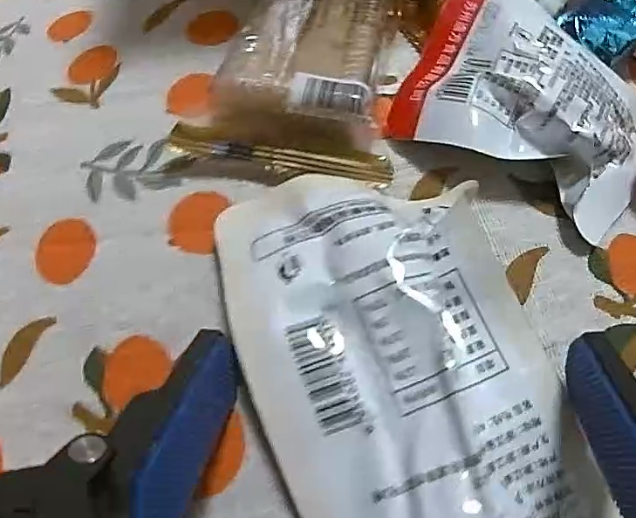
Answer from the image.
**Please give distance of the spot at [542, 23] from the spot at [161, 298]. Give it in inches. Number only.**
6

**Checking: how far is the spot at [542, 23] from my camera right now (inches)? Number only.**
6

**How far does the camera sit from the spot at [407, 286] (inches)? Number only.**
5

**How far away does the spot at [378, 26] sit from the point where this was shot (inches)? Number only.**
6

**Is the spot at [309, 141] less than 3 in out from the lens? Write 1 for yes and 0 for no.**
0

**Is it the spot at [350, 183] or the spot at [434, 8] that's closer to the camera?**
spot at [350, 183]

